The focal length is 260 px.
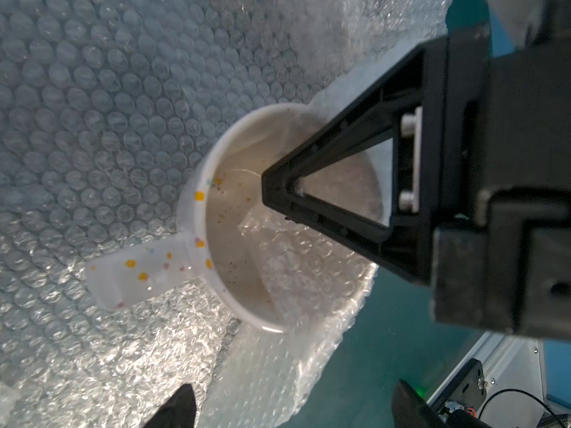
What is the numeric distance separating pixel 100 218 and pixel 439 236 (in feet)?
0.55

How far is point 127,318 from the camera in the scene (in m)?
0.16

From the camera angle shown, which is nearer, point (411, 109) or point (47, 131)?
point (411, 109)

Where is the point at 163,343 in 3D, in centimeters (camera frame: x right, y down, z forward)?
(-7.9, 7.9, 17.2)

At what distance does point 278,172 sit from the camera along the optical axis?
0.13 metres

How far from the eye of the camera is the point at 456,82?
0.229 feet

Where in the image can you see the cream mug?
(231, 242)

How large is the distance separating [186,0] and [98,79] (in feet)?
0.23

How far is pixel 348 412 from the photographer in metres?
0.26

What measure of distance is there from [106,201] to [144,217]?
0.068ft

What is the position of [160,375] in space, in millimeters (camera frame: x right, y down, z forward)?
(-81, 99, 172)

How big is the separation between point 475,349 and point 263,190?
41.8 centimetres

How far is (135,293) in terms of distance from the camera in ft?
0.32

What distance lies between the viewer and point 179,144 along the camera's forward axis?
0.17m

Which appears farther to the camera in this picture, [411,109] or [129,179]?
[129,179]

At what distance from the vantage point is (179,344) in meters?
0.18

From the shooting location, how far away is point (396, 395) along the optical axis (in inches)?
3.32

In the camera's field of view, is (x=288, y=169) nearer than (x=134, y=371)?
Yes
